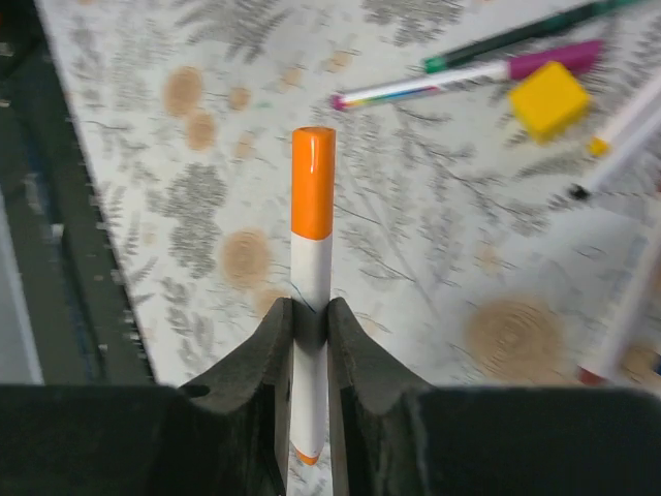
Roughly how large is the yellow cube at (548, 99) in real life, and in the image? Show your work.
True span ≈ 3.0 cm
Edge pixels: (530, 76), (568, 125)
Apparent span = sqrt((568 - 530)^2 + (125 - 76)^2) = 62 px
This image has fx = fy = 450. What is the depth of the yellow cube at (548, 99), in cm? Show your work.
Distance = focal length * true span / apparent span = 450 * 3.0 / 62 = 21.8 cm
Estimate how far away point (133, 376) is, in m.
0.332
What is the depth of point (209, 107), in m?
0.324
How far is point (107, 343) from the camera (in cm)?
34.6
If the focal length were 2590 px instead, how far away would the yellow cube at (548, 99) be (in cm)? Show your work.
Distance = focal length * true span / apparent span = 2590 * 3.0 / 62 = 125.3 cm
